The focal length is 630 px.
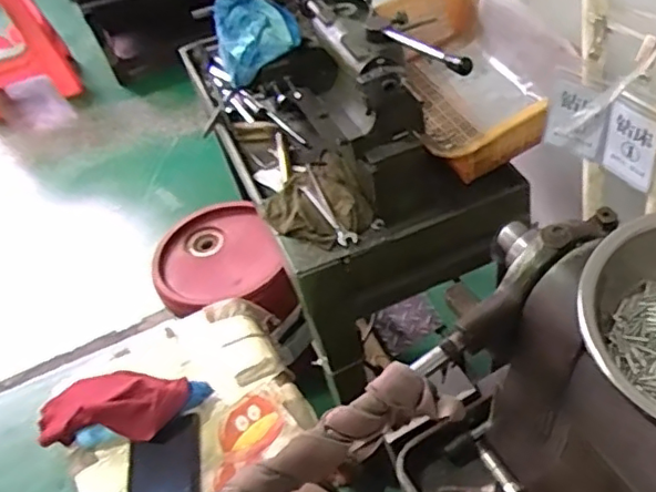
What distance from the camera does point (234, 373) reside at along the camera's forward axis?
32.18 inches

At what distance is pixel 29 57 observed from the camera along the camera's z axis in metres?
2.591

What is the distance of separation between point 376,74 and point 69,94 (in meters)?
2.085

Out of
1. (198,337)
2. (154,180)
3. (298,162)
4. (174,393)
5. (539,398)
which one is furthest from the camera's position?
(154,180)

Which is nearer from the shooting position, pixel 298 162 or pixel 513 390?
pixel 513 390

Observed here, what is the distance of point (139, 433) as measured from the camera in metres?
0.762

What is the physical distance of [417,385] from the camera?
1.587ft

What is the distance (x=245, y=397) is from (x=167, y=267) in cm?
75.1

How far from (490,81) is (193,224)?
767mm

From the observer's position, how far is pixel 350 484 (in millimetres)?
1388

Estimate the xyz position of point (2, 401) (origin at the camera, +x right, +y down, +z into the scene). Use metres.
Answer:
(-0.808, 0.402, 1.793)

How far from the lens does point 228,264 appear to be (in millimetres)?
1488

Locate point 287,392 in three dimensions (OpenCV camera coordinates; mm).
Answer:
(-46, 179, 787)

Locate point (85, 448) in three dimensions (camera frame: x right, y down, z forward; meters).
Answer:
(-0.272, 0.235, 0.790)

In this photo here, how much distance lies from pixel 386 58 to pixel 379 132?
0.113 m

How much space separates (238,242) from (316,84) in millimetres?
555

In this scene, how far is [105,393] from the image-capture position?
795 mm

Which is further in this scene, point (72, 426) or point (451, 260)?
point (451, 260)

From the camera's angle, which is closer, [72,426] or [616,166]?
[616,166]

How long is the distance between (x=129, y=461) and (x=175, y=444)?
52 mm

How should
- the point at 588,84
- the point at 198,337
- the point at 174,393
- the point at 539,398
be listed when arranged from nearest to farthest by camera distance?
the point at 539,398 < the point at 588,84 < the point at 174,393 < the point at 198,337

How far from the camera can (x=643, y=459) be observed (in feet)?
1.369

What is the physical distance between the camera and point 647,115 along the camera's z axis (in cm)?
56.0
